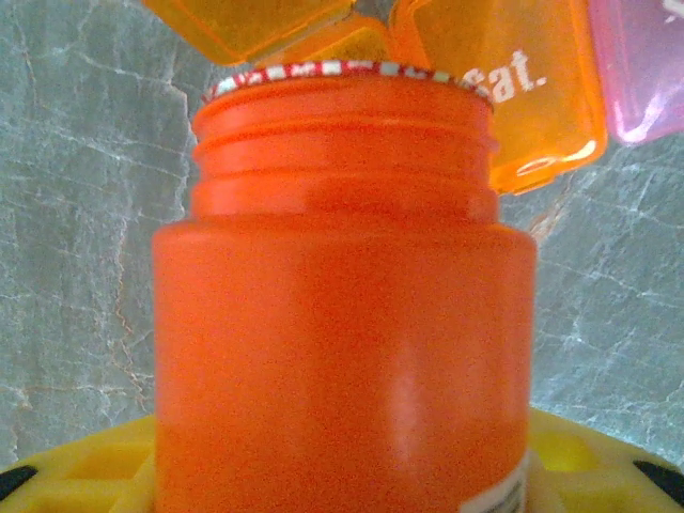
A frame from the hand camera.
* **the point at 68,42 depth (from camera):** 9.7 centimetres
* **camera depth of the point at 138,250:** 12.3 centimetres
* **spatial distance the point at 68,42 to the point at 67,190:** 3.9 centimetres
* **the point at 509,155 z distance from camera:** 7.5 centimetres
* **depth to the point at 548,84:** 6.9 centimetres
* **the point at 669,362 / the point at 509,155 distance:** 9.3 centimetres
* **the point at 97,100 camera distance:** 10.3 centimetres
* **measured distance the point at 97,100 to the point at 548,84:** 10.1 centimetres
